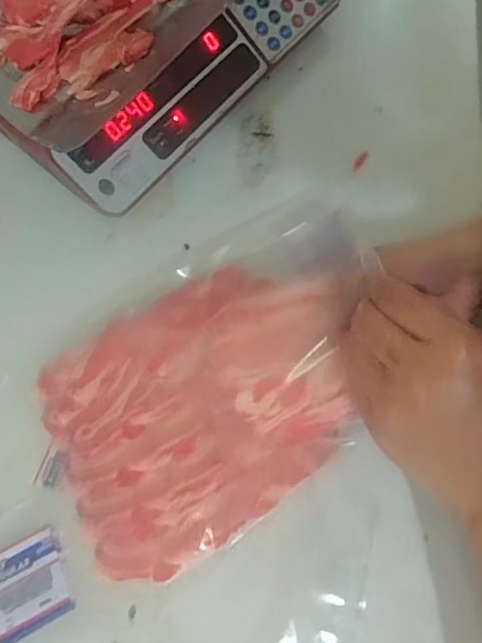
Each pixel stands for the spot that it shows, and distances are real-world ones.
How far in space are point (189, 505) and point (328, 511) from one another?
9.4 cm

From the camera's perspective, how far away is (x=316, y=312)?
1.268 ft

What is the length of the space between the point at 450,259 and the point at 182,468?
241 millimetres

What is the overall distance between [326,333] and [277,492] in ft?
0.37

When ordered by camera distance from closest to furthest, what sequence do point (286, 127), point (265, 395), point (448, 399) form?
1. point (448, 399)
2. point (265, 395)
3. point (286, 127)

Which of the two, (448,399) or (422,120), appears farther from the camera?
(422,120)

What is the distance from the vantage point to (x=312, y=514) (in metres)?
0.40

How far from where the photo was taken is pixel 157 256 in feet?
1.53

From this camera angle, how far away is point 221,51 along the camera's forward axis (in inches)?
18.19

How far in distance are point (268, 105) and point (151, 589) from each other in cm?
40.3

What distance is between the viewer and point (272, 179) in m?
0.49

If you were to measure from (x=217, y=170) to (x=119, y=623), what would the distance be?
347mm

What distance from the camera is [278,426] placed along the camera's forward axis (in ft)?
1.22

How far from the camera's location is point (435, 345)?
29.3 cm

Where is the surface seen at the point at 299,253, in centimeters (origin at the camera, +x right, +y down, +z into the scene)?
(4.7, -5.7, 43.4)

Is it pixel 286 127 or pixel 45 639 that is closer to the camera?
pixel 45 639

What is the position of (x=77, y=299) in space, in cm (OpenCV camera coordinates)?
(-13.6, -2.3, 46.3)

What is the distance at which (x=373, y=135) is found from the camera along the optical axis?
49.5cm

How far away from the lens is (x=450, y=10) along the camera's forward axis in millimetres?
530

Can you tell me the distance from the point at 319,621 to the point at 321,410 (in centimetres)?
13.0

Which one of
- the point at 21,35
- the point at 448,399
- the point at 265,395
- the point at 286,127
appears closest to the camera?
the point at 448,399

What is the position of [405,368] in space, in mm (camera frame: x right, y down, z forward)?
(86, 21, 297)
